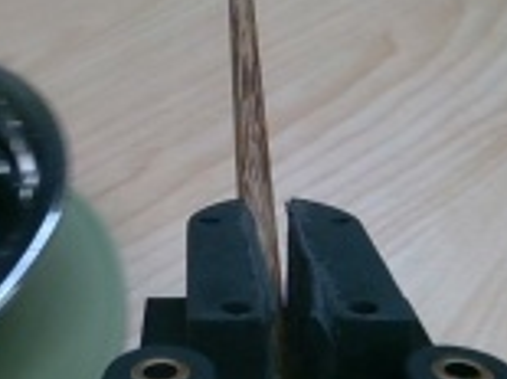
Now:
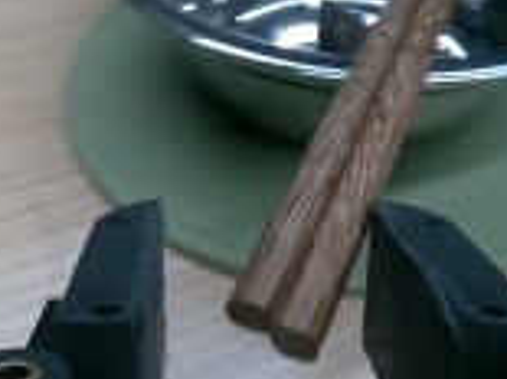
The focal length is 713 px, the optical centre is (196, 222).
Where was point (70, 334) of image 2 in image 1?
on the gripper
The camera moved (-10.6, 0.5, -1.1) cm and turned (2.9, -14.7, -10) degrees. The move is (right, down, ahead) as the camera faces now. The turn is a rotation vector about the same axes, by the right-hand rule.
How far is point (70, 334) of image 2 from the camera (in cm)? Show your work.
Same point in image 1: it moves with the camera, so can't triangulate
Depth by eye ≈ 7.7 cm
